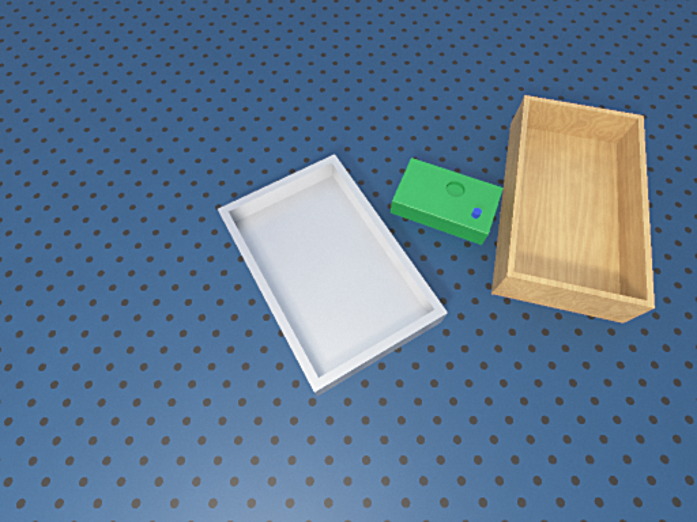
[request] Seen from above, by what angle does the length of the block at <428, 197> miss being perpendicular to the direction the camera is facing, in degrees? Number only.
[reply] 23
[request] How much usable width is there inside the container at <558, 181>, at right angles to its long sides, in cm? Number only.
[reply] 11.6
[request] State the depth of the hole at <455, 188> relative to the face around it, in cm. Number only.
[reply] 0.6
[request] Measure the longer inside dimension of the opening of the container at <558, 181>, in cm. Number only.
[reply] 21.5
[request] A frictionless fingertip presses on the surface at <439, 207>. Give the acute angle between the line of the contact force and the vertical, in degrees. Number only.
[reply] 1
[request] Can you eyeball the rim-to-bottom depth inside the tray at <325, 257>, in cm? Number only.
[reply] 2.3
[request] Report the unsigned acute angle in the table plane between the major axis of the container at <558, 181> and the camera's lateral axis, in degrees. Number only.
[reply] 76
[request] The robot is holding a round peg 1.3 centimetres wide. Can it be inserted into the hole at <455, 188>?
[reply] yes
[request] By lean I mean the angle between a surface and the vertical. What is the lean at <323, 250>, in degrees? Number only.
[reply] 90
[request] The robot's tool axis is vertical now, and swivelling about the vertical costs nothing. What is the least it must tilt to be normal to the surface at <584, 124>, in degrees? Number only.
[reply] 90
